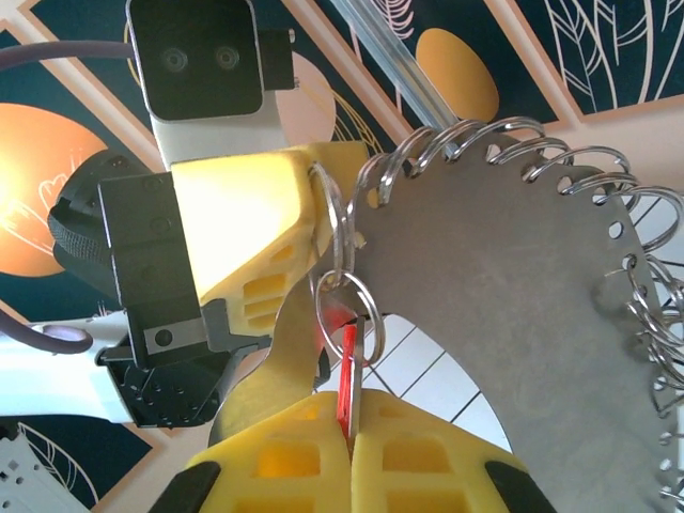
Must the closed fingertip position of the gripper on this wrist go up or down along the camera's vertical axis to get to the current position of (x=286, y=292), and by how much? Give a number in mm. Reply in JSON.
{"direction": "up", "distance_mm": 27}

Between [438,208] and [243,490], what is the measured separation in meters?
0.09

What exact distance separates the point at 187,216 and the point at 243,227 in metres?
0.02

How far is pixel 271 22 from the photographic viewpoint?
698mm

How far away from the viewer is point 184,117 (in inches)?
5.92

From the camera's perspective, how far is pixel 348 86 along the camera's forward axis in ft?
2.45

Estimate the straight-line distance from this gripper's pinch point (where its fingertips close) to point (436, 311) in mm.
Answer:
48

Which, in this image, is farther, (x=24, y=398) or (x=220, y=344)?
(x=24, y=398)

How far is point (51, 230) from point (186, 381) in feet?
0.35

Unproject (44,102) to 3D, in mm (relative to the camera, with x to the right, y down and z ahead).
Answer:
(-448, -239, 630)

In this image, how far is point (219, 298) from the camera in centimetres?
9.8

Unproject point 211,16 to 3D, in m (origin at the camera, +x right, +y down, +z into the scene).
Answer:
(-0.045, -0.085, 0.145)

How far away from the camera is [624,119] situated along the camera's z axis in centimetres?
49.5

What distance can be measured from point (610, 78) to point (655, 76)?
47mm

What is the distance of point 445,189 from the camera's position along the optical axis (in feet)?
0.41

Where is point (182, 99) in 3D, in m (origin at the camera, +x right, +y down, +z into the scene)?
(-0.056, -0.057, 0.148)

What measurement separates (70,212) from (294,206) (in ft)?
0.58

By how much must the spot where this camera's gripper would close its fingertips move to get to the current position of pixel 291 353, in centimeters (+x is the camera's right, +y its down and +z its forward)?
(-1.4, -1.2, 0.8)

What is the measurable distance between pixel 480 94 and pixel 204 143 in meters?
0.62

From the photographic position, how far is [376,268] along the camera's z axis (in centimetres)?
11.7

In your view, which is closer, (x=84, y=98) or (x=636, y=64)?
(x=636, y=64)

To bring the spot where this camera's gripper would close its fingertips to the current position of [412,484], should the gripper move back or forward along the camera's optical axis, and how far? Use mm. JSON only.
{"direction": "back", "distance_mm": 35}

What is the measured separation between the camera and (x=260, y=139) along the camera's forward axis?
6.37 inches

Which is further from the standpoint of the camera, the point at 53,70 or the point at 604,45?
the point at 53,70

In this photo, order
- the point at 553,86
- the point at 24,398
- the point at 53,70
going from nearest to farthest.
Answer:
1. the point at 24,398
2. the point at 553,86
3. the point at 53,70

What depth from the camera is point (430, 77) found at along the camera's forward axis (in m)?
0.74

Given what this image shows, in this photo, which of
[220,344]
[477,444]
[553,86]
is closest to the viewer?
[477,444]
